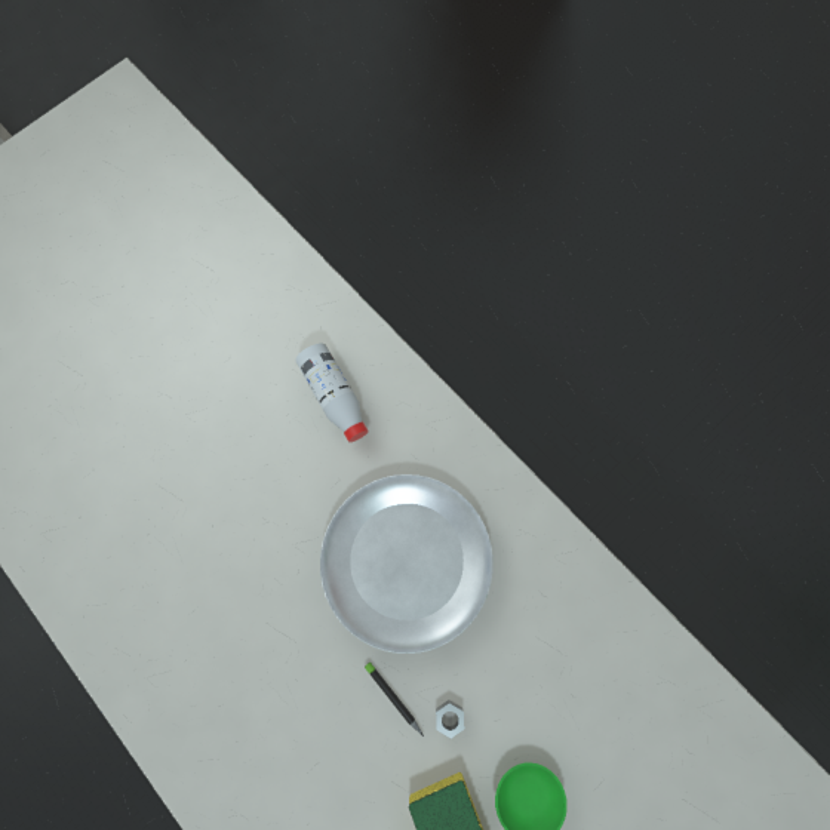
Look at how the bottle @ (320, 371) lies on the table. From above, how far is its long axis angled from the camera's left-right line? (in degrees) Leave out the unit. 60
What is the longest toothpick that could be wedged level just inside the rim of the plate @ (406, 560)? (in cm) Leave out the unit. 21
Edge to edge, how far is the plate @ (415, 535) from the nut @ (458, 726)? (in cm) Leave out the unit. 6
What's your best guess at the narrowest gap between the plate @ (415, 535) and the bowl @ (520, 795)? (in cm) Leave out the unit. 15
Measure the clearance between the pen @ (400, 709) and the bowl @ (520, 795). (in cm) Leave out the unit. 10
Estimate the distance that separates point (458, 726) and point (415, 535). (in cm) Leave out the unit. 22
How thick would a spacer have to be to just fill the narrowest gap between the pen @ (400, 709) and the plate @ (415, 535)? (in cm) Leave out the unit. 3
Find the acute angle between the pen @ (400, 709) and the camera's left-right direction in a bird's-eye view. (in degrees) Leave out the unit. 49
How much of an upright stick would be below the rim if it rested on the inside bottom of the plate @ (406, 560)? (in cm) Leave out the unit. 2
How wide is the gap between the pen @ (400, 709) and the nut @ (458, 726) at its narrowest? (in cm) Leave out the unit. 2
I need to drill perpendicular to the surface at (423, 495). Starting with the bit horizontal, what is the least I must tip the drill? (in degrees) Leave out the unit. 68
